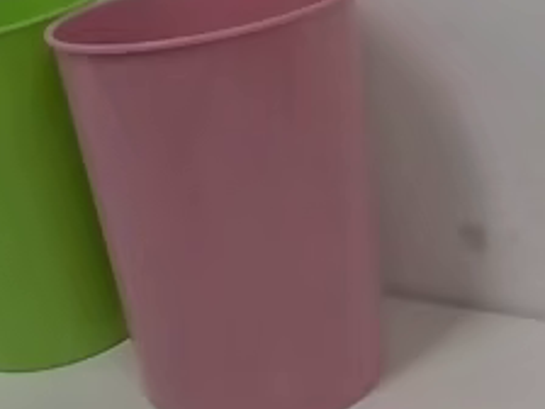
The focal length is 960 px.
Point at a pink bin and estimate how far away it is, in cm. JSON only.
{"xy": [227, 161], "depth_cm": 45.6}
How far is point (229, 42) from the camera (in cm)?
42.6
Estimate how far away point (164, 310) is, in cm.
51.0
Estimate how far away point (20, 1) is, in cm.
67.4
